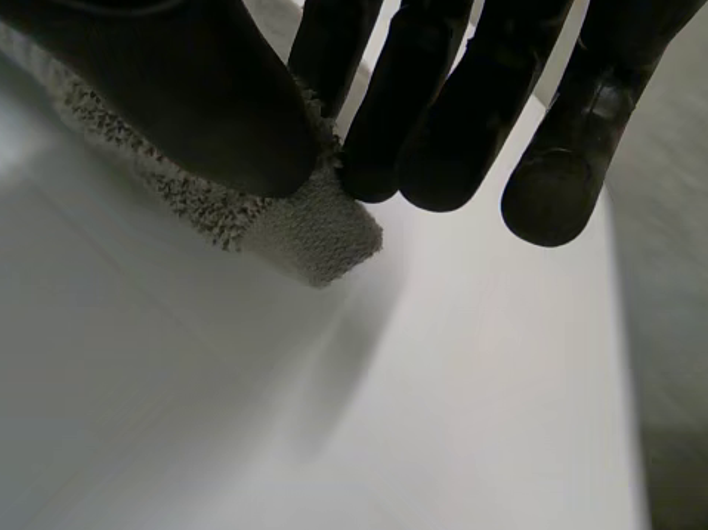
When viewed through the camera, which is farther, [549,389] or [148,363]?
[549,389]

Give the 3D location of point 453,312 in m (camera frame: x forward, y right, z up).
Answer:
(0.247, 0.042, -0.020)

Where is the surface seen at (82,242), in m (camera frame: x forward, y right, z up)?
(0.136, -0.063, 0.005)

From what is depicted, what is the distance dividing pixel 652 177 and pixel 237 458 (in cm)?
60.9

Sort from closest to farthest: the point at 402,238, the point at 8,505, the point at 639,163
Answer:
the point at 8,505 < the point at 402,238 < the point at 639,163

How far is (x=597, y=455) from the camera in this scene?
0.288 meters

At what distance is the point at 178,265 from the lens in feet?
0.505

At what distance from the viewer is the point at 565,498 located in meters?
0.248

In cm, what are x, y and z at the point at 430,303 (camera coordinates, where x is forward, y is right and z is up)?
(23.7, 3.1, -1.5)

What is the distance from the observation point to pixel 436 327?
232 mm

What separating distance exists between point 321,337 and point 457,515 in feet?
0.248

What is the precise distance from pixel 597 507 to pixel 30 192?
26.2cm

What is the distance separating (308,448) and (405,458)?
40 mm

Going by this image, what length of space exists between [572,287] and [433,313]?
0.171 m

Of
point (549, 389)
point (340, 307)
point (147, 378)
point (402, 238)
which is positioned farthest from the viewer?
point (549, 389)

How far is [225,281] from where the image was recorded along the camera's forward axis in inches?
6.43

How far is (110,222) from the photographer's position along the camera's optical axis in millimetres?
144

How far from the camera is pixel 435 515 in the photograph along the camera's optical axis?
0.607ft

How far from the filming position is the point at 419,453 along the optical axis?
0.626 ft

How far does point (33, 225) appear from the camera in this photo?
0.425ft

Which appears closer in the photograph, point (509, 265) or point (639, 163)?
point (509, 265)
